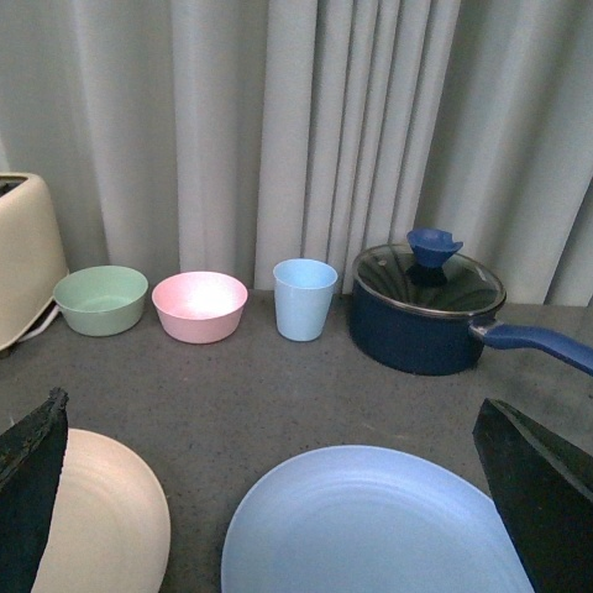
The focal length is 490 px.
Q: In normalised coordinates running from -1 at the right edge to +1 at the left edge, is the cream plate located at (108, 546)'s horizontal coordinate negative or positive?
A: positive
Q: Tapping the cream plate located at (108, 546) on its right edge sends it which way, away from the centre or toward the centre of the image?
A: away from the centre
